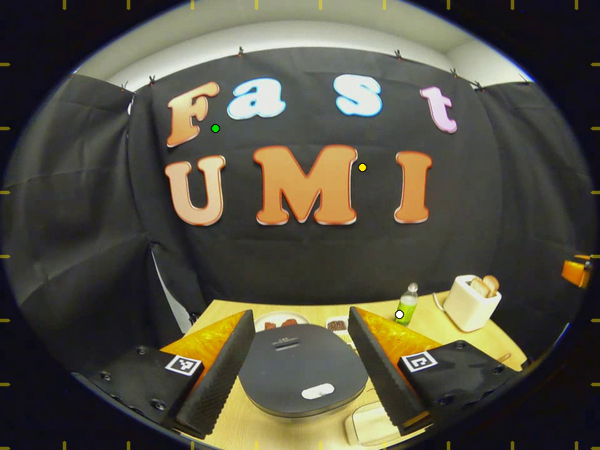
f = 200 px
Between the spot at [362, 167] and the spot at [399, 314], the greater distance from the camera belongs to the spot at [362, 167].
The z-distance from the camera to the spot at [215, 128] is 0.69 m.
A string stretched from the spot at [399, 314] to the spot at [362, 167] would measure 0.60 m.
